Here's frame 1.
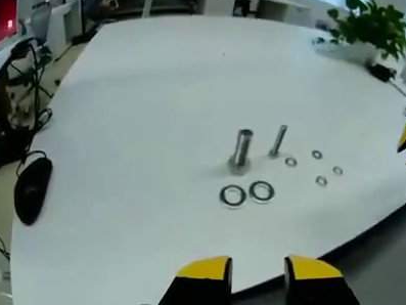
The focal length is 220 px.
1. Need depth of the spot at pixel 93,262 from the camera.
About 220 mm.
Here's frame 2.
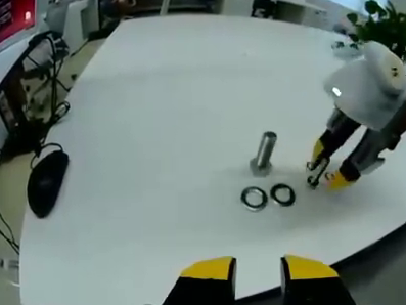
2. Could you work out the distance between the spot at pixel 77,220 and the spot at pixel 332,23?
About 4423 mm.
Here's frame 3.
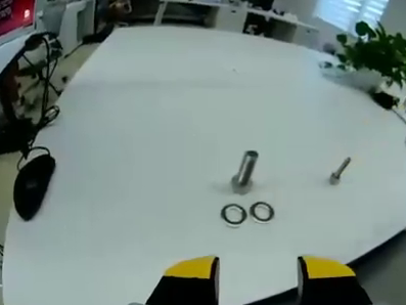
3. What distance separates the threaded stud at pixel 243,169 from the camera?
About 295 mm.
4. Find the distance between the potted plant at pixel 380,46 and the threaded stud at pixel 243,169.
About 927 mm.
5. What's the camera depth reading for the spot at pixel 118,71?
About 574 mm.
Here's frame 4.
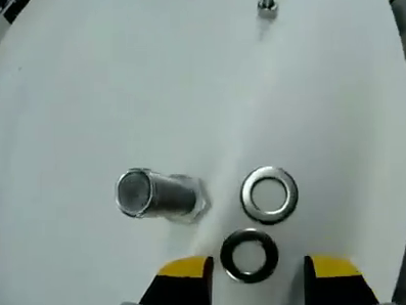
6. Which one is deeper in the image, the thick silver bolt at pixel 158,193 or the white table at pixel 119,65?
The white table.
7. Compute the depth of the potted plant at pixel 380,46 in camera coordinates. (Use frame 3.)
About 636 mm.
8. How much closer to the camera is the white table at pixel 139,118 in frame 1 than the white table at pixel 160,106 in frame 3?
61 mm.
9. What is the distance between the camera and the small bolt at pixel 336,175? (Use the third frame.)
About 336 mm.
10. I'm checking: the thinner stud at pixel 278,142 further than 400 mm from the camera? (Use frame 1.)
No.
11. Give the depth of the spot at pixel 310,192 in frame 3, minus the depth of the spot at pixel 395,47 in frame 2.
-258 mm.
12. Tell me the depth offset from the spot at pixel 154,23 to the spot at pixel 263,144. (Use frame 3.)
About -2516 mm.
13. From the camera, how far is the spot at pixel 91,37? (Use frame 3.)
About 3176 mm.
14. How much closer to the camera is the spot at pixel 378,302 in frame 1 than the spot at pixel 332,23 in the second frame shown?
2790 mm.
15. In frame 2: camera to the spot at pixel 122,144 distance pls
About 348 mm.
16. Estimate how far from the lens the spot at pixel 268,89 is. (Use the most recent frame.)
About 154 mm.
